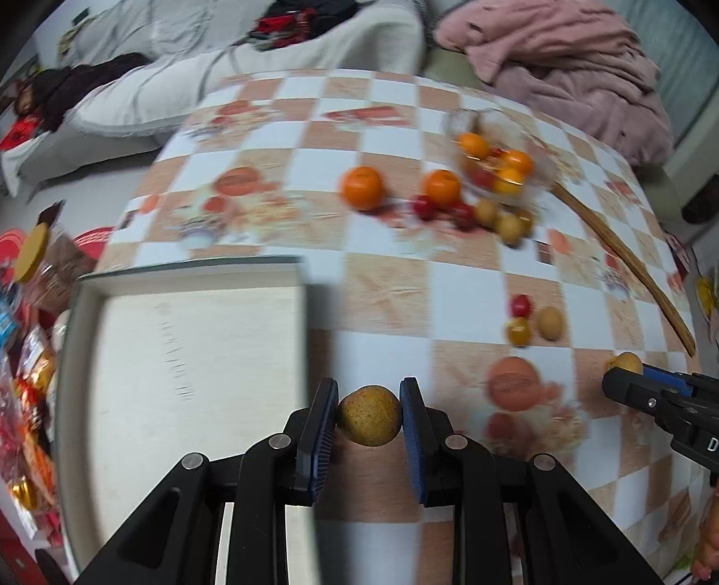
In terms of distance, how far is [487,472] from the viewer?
2.22 inches

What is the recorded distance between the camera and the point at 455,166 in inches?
9.70

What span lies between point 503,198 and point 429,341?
15.6 centimetres

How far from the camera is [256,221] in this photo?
234 mm

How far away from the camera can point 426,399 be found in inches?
6.96

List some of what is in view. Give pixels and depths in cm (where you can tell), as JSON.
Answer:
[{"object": "long wooden stick", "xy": [621, 255]}, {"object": "brown longan", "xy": [369, 415], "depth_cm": 10.0}, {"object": "clear bowl", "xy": [496, 164]}, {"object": "white tray", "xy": [78, 367]}]

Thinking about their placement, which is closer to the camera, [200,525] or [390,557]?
[200,525]

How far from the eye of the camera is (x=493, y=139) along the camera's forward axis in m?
0.29

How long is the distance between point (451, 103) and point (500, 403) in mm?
386

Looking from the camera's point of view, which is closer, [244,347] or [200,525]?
[200,525]

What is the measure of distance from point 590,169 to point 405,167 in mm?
325

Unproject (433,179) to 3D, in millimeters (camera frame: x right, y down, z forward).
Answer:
(62, -96, 230)

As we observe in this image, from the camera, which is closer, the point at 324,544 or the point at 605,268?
the point at 324,544

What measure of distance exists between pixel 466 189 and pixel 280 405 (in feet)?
0.82

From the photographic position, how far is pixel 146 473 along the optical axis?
0.437 feet

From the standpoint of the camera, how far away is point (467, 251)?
9.05 inches

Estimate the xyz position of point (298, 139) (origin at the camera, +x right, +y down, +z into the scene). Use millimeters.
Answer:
(-68, -168, 285)

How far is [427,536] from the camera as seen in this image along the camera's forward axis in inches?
5.32
